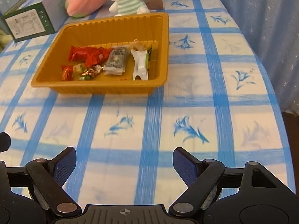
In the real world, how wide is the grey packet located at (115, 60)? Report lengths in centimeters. Approximately 4.2 cm.
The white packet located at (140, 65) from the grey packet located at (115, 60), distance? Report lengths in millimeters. Approximately 59 mm.
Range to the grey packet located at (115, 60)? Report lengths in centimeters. Approximately 41.7 cm.
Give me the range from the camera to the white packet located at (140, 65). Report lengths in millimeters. Approximately 391 mm.
